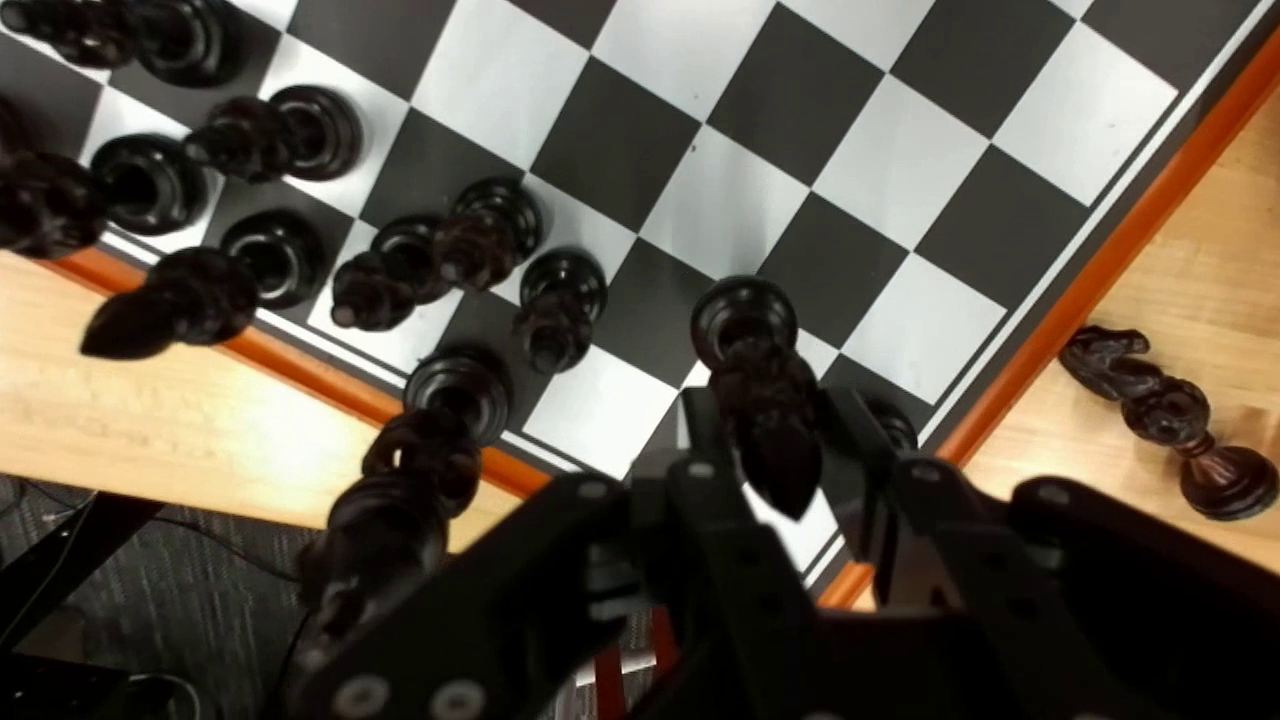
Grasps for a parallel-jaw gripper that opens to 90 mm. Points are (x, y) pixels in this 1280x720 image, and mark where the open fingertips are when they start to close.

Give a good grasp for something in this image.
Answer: [[519, 367], [603, 254]]

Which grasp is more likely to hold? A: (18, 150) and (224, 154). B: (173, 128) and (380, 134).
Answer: B

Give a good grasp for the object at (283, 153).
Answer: [[224, 71], [323, 198]]

